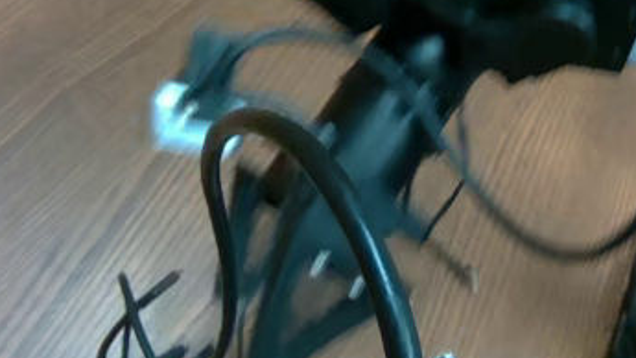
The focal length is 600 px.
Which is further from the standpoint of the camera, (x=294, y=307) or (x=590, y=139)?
(x=590, y=139)

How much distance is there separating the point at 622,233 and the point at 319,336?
0.27 m

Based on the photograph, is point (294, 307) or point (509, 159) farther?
point (509, 159)

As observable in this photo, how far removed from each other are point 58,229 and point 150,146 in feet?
0.36

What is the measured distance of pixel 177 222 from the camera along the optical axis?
565mm

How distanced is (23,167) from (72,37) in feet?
0.49

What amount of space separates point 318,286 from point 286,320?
20 mm

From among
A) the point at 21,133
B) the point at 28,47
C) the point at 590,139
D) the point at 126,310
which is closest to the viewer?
the point at 126,310

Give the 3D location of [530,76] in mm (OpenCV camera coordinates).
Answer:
(99, -48, 268)

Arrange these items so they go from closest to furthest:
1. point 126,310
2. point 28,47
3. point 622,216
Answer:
point 126,310, point 28,47, point 622,216

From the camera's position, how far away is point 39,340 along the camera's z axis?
49.8cm

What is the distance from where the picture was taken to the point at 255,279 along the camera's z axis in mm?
356

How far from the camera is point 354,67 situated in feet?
1.00

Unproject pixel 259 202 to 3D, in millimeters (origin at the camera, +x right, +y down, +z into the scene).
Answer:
(-31, 13, 339)

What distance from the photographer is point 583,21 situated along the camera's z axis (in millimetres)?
234

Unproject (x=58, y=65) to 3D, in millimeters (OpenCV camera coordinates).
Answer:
(-244, -108, 622)

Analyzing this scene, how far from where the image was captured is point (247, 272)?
1.167 ft

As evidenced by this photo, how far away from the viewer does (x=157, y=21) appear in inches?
26.41

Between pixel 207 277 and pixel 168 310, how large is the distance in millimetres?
42

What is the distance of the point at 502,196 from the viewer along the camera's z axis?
0.65 m

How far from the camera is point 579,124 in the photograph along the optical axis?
0.73m

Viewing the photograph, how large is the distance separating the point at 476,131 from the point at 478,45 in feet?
1.42
